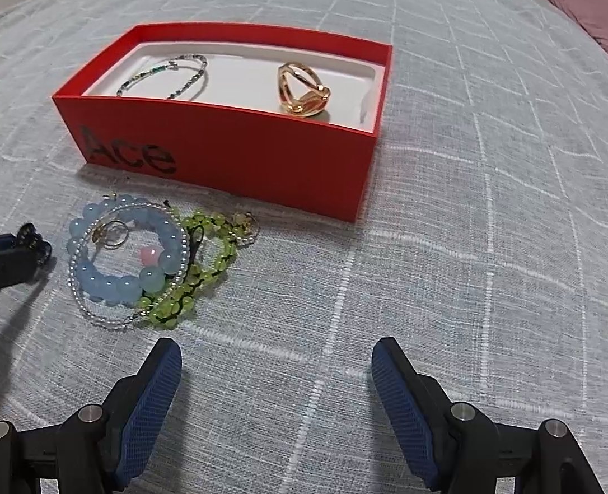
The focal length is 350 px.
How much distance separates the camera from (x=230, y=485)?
106 mm

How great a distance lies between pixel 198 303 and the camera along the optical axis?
0.148 metres

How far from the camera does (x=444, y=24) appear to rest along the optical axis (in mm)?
345

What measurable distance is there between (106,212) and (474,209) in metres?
0.209

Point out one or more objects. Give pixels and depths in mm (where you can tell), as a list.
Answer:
- thin beaded bracelet (165, 80)
- pale grey checked bedspread (457, 241): 170 mm
- gold ring (302, 92)
- green bead bracelet (199, 280)
- clip (31, 235): 143 mm
- blue bead bracelet (110, 285)

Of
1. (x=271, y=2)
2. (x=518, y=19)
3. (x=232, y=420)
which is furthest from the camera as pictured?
(x=518, y=19)

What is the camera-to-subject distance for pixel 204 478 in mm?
107

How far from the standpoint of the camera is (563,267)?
164 millimetres

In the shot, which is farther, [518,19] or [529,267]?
[518,19]

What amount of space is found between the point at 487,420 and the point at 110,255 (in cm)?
17.5

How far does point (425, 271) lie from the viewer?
0.159 meters

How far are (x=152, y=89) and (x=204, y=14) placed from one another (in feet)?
0.749

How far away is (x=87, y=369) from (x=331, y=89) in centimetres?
18.7

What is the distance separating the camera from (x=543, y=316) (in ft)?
0.484

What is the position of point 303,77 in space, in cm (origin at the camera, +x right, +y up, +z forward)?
(0.1, 9.1, 16.9)

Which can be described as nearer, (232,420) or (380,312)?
(232,420)

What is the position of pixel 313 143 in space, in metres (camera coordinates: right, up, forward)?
(0.004, 0.043, 0.140)

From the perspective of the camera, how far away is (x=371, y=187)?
0.614ft
